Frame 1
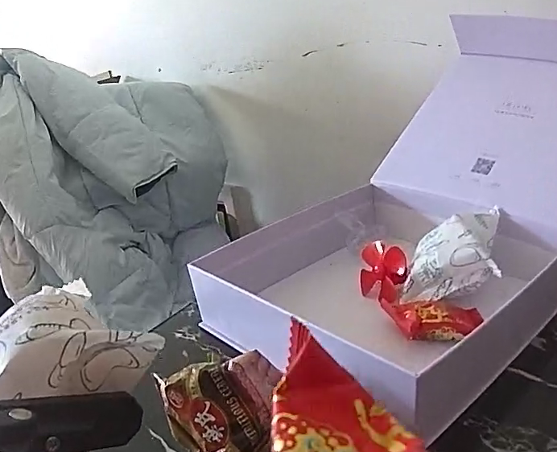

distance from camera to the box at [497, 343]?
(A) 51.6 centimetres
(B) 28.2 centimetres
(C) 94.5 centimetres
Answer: (B)
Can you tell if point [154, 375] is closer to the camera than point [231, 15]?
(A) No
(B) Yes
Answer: (B)
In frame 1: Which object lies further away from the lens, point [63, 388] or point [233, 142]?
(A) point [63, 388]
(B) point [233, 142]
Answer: (B)
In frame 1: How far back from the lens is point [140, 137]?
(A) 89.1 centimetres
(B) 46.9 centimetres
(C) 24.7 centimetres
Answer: (A)
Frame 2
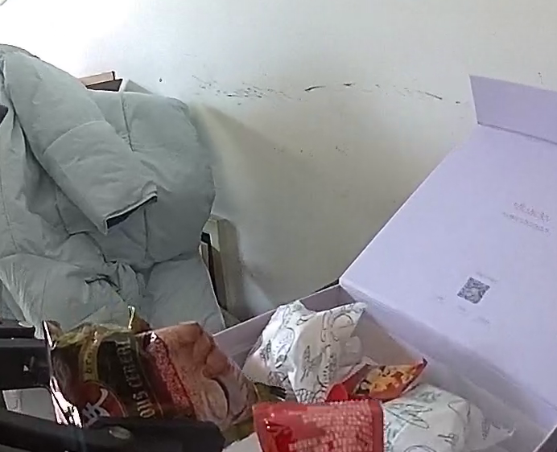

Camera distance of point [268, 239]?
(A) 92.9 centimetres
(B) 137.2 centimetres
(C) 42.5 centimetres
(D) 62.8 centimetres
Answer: (A)
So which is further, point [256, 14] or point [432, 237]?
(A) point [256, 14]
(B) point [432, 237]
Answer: (A)
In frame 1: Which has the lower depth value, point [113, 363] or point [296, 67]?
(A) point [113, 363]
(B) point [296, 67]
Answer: (A)
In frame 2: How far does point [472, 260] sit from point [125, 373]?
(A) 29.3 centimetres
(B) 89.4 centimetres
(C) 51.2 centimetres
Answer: (A)
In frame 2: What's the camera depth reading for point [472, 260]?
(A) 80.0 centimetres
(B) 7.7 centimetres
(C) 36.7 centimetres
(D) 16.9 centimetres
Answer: (C)
